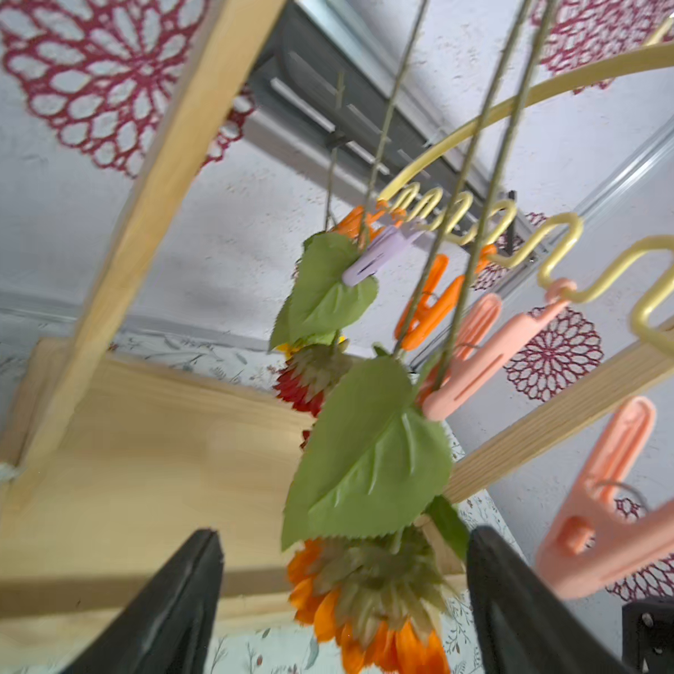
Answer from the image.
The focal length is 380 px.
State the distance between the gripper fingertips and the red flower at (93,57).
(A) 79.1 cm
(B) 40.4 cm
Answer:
B
